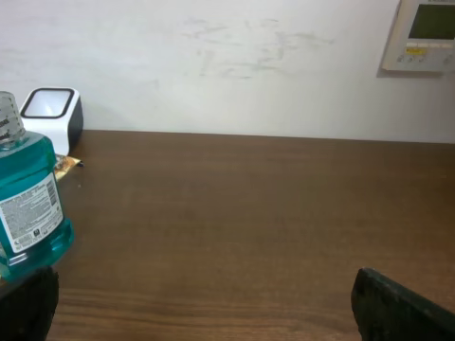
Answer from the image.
how far from the blue mouthwash bottle located at (5, 170) are the gripper tips right now
Answer: 22.0 centimetres.
